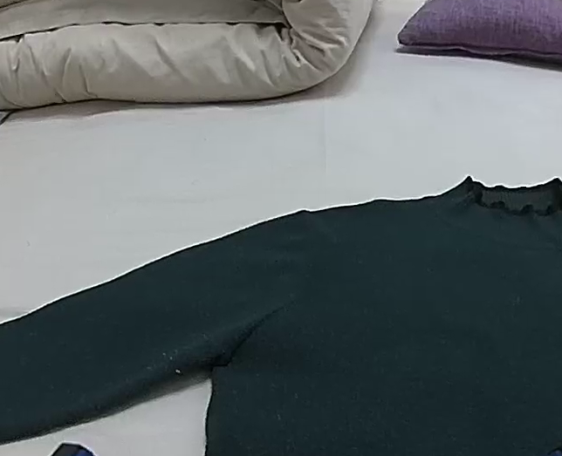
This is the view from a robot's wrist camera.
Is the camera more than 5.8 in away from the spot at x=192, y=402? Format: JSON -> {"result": true}
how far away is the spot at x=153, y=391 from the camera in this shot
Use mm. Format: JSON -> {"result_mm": 335}
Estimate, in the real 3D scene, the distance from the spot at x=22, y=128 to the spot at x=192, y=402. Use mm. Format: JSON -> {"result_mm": 662}
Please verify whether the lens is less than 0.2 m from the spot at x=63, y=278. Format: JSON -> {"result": false}
